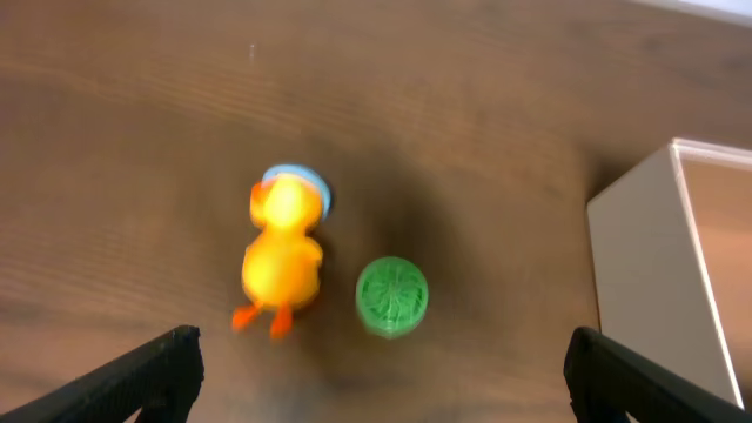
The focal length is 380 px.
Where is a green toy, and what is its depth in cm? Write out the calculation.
Position in the image: (393, 287)
Endpoints: (356, 297), (428, 297)
Apparent span = 428 − 356 = 72 px
Physical span ≈ 5.1 cm
Distance = focal length × physical span / apparent span = 380 × 5.1 / 72 = 26.9 cm
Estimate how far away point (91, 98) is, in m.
0.343
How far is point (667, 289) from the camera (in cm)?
24.6
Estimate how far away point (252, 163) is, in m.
0.331
